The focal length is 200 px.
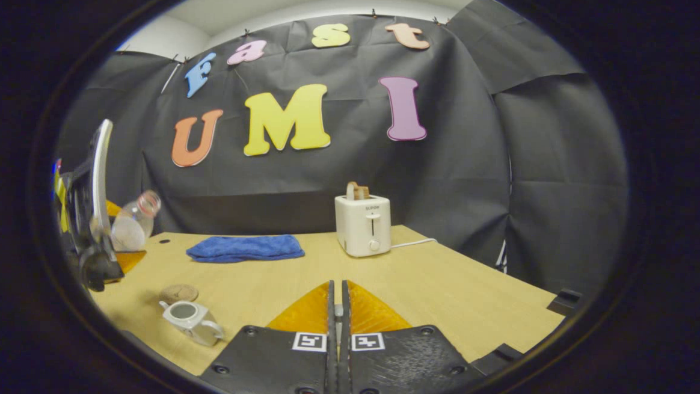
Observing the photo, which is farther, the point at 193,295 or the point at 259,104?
the point at 259,104

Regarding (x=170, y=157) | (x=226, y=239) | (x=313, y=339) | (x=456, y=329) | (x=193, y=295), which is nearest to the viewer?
(x=313, y=339)

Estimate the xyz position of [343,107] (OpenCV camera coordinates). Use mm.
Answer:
(-21, -414, 739)

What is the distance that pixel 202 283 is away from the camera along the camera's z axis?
1.017 ft

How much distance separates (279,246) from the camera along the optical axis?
0.56 meters

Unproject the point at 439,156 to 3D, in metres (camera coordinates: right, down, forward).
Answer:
(0.362, -0.191, 0.727)

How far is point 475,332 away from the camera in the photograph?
160 millimetres

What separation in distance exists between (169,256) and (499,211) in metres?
1.32

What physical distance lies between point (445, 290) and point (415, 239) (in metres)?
0.34

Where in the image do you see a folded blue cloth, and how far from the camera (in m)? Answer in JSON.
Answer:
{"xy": [245, 249], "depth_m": 0.511}

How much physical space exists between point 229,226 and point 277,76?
82.9 centimetres

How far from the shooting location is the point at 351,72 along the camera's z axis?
0.73m

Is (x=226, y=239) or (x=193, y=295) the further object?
(x=226, y=239)

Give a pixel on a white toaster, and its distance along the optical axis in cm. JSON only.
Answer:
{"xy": [363, 227], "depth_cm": 50.1}

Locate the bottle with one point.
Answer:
[130,225]

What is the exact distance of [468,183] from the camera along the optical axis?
0.72 metres

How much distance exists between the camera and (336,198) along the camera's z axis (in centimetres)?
70.2

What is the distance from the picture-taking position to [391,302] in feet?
0.93

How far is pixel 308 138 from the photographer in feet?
2.46

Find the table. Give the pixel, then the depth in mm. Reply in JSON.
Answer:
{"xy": [447, 287], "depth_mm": 308}

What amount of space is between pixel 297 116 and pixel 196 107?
0.61 meters
